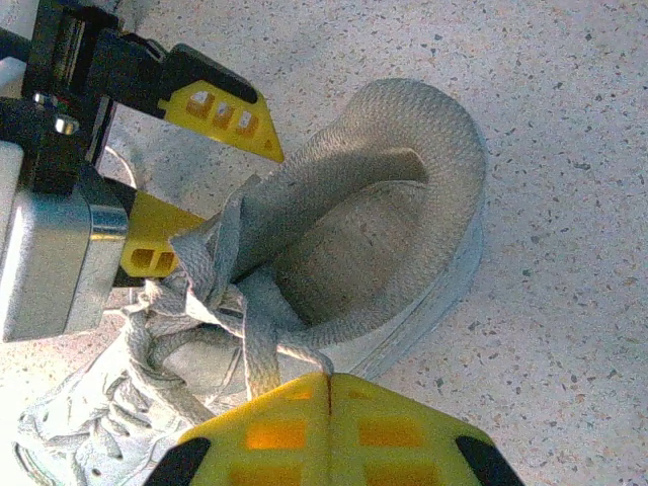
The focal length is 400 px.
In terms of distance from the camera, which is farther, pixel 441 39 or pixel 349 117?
pixel 441 39

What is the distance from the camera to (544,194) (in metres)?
0.198

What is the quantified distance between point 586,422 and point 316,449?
169mm

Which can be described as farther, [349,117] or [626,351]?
[626,351]

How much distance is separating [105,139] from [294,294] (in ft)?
0.356

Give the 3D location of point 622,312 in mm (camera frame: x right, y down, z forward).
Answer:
(135, 30, 179)

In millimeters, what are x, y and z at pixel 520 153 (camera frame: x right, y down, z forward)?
(102, -49, 205)

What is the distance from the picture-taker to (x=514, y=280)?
19.2cm

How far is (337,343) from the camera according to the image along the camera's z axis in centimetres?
11.8

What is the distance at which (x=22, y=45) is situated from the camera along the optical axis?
0.141 metres

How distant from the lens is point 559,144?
201mm

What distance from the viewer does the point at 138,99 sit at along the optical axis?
0.475ft

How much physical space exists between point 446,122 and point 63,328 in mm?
118

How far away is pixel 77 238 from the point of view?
0.321 feet

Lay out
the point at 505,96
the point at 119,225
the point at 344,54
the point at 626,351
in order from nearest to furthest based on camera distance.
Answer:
the point at 119,225 < the point at 626,351 < the point at 505,96 < the point at 344,54

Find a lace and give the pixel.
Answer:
(257, 349)

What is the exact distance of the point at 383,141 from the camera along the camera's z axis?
4.63 inches

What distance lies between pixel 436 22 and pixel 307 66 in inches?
3.19
